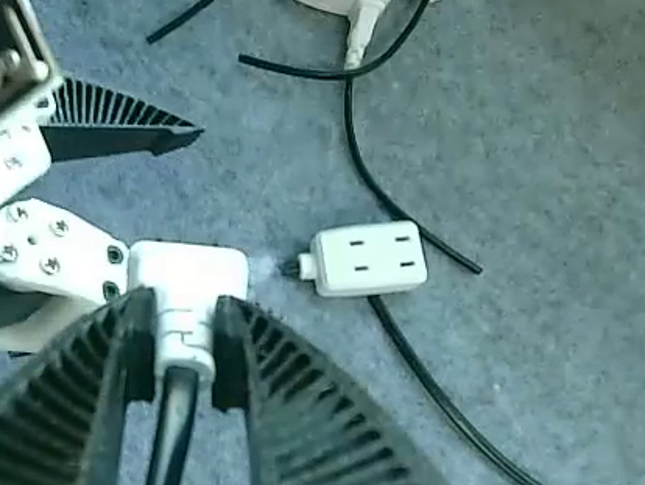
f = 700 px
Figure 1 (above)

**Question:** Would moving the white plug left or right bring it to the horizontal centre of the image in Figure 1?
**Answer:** Right.

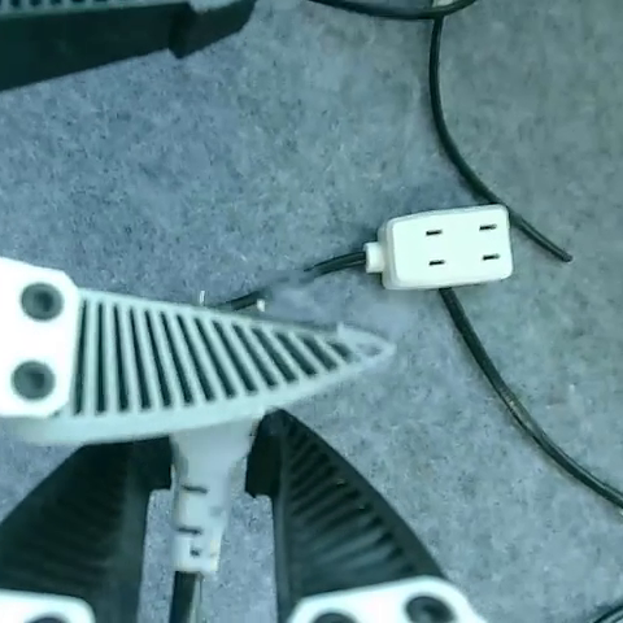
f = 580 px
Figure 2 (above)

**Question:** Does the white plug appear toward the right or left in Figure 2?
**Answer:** Right.

